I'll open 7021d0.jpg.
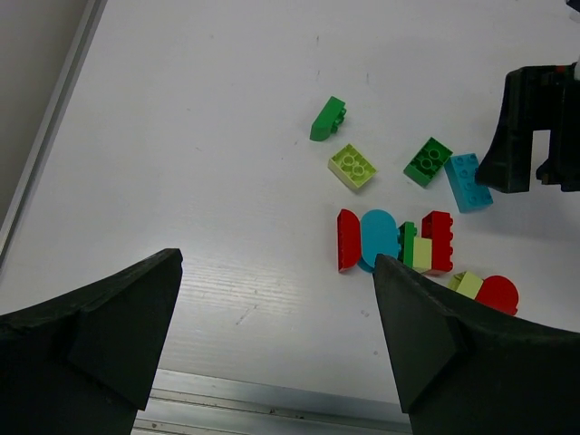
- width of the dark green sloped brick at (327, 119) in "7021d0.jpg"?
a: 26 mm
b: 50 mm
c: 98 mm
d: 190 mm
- a: 26 mm
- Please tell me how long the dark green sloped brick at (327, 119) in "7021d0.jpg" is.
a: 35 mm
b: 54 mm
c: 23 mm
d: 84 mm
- b: 54 mm
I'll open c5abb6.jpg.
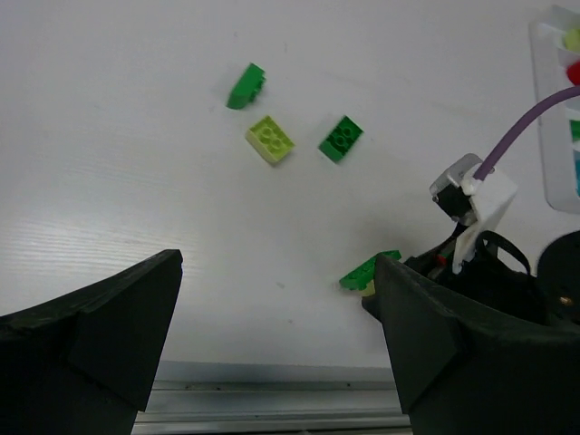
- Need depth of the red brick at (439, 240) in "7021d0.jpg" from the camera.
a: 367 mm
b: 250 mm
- a: 367 mm
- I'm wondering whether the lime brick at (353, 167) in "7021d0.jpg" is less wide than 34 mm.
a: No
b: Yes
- a: No
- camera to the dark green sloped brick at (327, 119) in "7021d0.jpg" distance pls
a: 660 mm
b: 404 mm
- b: 404 mm
